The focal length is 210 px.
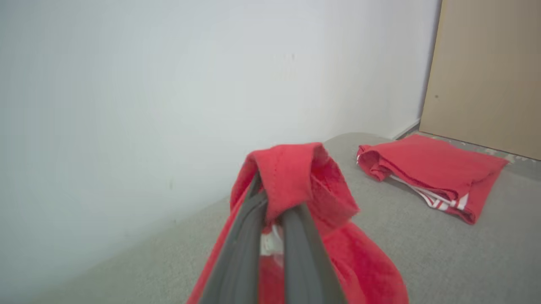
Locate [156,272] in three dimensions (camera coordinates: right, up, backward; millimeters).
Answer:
(-143, -142, -253)

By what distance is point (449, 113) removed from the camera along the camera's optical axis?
3.418 feet

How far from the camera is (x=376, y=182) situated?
376 mm

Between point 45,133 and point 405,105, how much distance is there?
51.42 inches

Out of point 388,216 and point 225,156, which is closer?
point 388,216

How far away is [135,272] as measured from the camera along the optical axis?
0.845ft

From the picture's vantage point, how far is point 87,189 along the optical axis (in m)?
0.359

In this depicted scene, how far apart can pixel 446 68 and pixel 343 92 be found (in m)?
0.722

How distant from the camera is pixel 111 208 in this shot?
39.3cm

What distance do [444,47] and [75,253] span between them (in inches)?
60.69

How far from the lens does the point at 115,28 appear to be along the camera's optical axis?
0.320 meters

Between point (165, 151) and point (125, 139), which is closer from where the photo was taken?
point (125, 139)

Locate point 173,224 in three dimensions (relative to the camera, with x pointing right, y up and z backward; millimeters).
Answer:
(-229, -151, -479)

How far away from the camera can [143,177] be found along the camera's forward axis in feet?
1.349

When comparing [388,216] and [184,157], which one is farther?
[184,157]

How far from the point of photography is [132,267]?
0.265m

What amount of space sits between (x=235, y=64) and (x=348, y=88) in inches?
17.44
